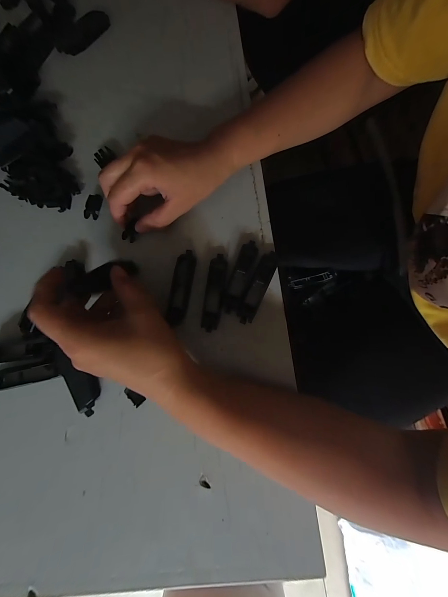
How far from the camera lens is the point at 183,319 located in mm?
245

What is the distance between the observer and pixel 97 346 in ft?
0.561

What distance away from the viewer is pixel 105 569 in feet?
0.754

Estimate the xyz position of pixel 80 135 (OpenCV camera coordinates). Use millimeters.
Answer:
(-172, -197, 266)

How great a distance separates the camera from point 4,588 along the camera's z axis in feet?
0.754

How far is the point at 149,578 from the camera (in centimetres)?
23.1

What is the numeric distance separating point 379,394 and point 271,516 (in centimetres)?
24.0

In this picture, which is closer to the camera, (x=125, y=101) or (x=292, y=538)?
(x=292, y=538)

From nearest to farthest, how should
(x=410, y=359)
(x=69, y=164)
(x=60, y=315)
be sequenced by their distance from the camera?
1. (x=60, y=315)
2. (x=69, y=164)
3. (x=410, y=359)

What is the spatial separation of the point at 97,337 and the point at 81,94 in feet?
1.022

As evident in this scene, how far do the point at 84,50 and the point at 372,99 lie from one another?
35.5cm

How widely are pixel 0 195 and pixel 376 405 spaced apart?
55.3 cm

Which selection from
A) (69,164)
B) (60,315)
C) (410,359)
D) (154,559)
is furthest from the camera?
(410,359)

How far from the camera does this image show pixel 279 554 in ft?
0.786

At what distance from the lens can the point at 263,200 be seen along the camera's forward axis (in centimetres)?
25.8

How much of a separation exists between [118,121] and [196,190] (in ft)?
0.513

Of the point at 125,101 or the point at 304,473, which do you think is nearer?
the point at 304,473

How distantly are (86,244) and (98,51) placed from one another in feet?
0.847

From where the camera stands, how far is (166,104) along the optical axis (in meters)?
0.268

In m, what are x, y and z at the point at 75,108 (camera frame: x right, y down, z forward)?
(-0.182, -0.234, 0.267)

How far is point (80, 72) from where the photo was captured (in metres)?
0.271

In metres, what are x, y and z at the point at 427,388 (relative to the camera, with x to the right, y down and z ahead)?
(0.281, 0.119, 0.380)

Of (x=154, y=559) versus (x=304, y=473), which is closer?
(x=304, y=473)
